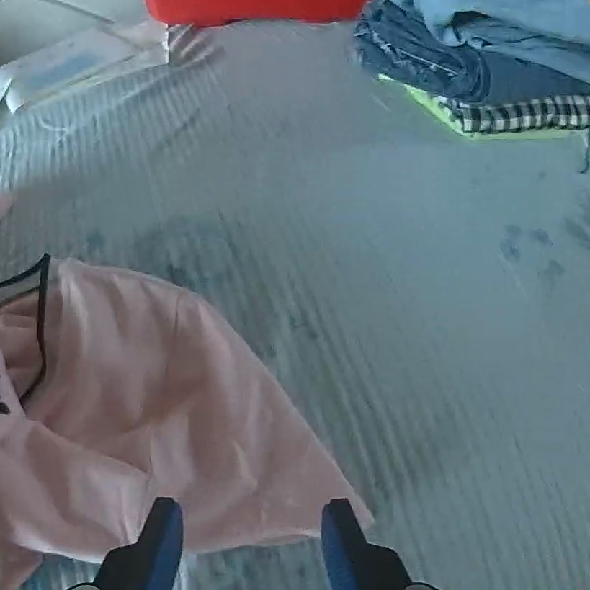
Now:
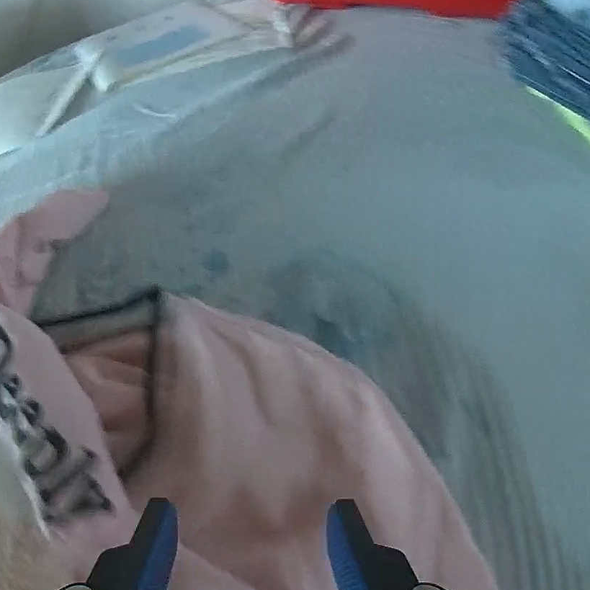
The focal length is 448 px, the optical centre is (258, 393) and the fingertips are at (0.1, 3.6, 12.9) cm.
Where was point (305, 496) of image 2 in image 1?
[157, 391]
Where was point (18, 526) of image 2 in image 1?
out of view
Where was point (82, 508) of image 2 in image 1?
out of view
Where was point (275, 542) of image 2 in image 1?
[136, 428]
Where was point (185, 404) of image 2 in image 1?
[66, 335]
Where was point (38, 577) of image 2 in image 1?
out of view
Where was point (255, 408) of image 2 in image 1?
[117, 331]
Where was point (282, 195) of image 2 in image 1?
[151, 182]
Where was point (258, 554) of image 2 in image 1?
[122, 438]
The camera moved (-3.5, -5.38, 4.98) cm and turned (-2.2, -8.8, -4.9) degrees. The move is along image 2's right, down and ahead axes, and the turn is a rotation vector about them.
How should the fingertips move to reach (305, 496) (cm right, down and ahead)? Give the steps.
In image 1: (157, 391)
Lens distortion: small
Corrected for the turn = (157, 391) rotated by (2.2, 8.8, 4.9) degrees = (229, 368)
Shift in y = 368 - 496 = -128 px
Pixels from centre = 368 - 393 = -25 px
Depth = (focal length * move down - pixels from centre * move ahead) / shift = (448 * (-5.38) - (-25) * 4.98) / (-128) = (-2410.24 - (-124.5)) / (-128) = -2285.74 / (-128) = 17.9 cm
Right of the camera = (x - centre x) * depth / focal length = (305 - 258) * 17.9 / 448 = 1.9 cm
Down from the camera = (y - centre y) * depth / focal length = (496 - 393) * 17.9 / 448 = 4.1 cm
From the fingertips = (right, down, depth) - fingertips = (1.9, 4.1, 17.9) - (0.1, 3.6, 12.9) = (1.8, 0.5, 5.0) cm
Would the fingertips close on that exact spot? no
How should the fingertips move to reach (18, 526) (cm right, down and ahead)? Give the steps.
In image 1: out of view, so can't triangulate
Depth ≈ 17.0 cm
Right of the camera ≈ -10.6 cm
Down from the camera ≈ 5.8 cm
From the fingertips = (right, down, depth) - fingertips = (-10.6, 5.8, 17.0) - (0.1, 3.6, 12.9) = (-10.7, 2.2, 4.1) cm
Would the fingertips close on that exact spot? no
